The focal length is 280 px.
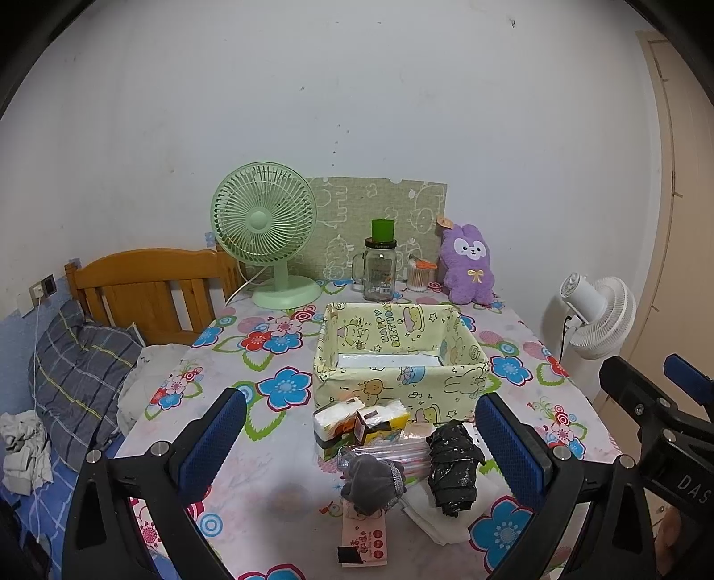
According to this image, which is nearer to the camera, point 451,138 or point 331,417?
point 331,417

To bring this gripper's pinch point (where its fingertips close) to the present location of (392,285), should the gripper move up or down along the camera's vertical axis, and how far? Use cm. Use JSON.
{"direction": "up", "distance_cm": 9.7}

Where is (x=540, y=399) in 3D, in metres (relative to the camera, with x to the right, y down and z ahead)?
(0.281, 0.136, 0.346)

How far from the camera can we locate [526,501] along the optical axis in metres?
0.057

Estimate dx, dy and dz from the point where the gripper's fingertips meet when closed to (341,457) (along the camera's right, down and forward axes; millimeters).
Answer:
(-19, 115, 123)

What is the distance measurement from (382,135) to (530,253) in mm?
565

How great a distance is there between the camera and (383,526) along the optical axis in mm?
197

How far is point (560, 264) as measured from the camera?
746 millimetres

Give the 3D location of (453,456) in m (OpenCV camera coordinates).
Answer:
(0.087, 0.134, 0.220)

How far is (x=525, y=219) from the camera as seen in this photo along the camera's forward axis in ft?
2.253

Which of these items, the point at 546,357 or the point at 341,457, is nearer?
the point at 341,457

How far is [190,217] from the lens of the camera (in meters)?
0.667

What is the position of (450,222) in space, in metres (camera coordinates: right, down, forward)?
(0.242, -0.241, 0.684)

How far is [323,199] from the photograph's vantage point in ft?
2.210

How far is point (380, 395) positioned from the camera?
28.6 cm

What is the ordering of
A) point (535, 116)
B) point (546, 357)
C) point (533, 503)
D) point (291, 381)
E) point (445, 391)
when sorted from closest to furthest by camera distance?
point (533, 503) → point (445, 391) → point (291, 381) → point (546, 357) → point (535, 116)

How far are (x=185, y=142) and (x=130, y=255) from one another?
1.374 feet

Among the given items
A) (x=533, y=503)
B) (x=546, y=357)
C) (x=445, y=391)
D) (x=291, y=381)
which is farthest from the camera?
(x=546, y=357)

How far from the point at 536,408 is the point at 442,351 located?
0.583 feet

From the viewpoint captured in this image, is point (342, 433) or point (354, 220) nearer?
point (342, 433)

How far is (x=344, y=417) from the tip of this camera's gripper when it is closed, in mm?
140

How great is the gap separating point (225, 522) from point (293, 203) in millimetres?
498

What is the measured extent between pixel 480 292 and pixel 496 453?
607 mm

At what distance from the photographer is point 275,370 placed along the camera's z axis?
0.418 meters

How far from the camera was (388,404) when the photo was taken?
0.870ft

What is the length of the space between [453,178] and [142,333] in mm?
1191

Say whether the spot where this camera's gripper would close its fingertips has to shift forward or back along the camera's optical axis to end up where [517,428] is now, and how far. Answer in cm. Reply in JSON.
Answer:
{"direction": "back", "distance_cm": 5.3}
